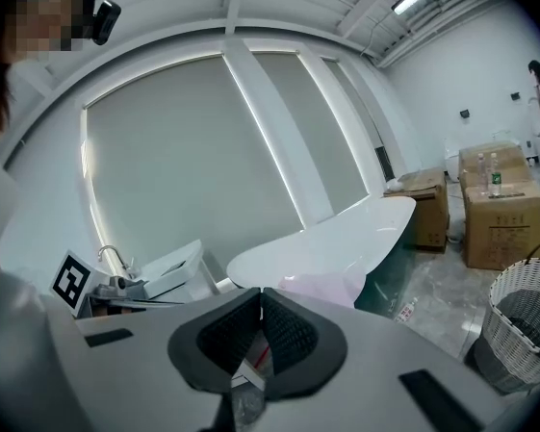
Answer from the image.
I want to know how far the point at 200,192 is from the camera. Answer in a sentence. The estimated depth of the point at 200,192 from the camera is 99.6 cm.
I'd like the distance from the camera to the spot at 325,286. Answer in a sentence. The z-distance from the camera to the spot at 325,286 is 28.7 cm.
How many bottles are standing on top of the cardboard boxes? Two bottles
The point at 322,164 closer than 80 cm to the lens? No
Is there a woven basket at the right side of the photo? Yes, there is
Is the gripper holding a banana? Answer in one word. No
